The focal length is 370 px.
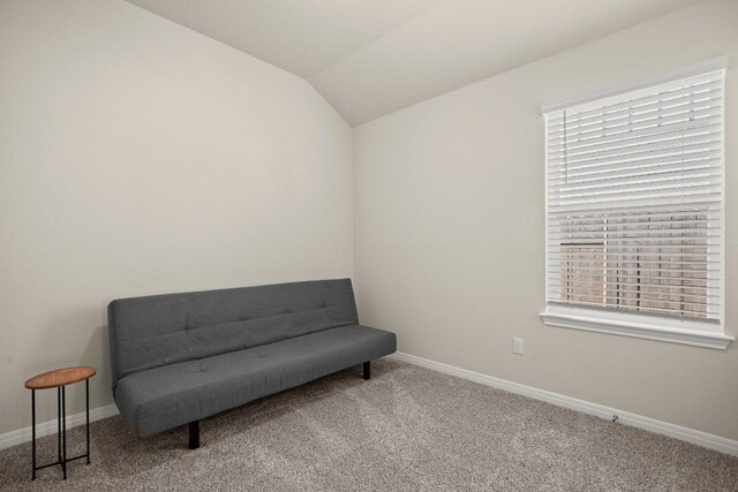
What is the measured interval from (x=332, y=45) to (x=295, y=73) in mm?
590

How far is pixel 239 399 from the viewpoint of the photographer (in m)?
2.10

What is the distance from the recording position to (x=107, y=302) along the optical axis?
2359 mm

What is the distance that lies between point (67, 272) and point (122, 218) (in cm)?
45

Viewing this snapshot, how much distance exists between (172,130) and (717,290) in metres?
3.53

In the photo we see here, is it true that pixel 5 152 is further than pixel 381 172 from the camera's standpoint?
No

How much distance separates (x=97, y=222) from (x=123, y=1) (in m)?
1.48

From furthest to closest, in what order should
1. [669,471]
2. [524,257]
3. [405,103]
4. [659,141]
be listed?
[405,103] > [524,257] > [659,141] > [669,471]

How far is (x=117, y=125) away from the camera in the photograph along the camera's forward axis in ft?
7.86

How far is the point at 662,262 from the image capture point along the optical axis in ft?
6.98

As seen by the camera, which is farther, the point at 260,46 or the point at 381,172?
the point at 381,172

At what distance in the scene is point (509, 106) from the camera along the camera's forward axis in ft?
8.97

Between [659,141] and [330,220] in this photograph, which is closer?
[659,141]

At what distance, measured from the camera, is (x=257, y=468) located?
72.0 inches

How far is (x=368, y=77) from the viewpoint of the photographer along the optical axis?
320 centimetres

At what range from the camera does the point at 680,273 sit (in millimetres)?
2111

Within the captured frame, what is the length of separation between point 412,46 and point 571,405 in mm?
2791

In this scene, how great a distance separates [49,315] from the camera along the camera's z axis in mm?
2160

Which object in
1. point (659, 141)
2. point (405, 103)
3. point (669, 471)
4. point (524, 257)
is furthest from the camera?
point (405, 103)

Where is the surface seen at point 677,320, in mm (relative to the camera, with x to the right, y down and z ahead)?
(1787, 434, 2115)

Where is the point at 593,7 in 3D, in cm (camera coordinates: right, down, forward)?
(129, -138, 211)

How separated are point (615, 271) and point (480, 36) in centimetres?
180

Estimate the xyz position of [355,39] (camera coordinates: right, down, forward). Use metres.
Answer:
(-0.10, -1.59, 2.80)
